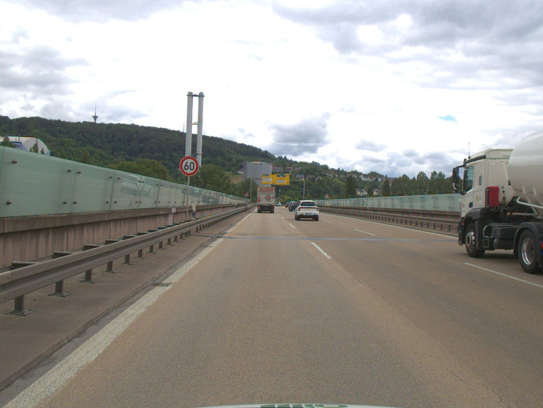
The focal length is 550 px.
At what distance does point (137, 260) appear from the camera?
42.8 feet

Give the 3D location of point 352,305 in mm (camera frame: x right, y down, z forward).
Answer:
(1248, 1475, 8403)

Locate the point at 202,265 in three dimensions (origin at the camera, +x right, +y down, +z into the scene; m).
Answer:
(-1.67, 1.41, 13.32)

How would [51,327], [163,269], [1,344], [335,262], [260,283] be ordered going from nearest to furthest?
[1,344]
[51,327]
[260,283]
[163,269]
[335,262]

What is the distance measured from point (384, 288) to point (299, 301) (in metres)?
2.26

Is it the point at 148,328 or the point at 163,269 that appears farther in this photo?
the point at 163,269

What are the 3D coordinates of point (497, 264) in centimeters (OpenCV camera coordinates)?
(594, 150, 1441)

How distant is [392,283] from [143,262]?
222 inches

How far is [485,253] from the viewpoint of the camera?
50.6ft

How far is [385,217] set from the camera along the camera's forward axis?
46.2m

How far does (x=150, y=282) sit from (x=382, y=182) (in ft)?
134

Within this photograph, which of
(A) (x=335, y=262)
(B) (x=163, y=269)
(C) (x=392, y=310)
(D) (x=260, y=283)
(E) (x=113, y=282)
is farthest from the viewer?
(A) (x=335, y=262)

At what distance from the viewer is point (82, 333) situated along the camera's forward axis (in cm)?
634

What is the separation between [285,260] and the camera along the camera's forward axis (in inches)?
578

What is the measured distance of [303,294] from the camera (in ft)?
30.4

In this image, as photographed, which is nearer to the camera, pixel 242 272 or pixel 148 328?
pixel 148 328

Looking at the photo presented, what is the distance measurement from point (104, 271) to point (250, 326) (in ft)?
15.9

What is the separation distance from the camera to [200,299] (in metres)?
8.82

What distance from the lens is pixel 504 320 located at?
7396mm

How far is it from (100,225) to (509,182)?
406 inches

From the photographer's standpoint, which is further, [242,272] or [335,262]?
[335,262]

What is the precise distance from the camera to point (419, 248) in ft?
62.2

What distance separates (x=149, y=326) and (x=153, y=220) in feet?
42.6
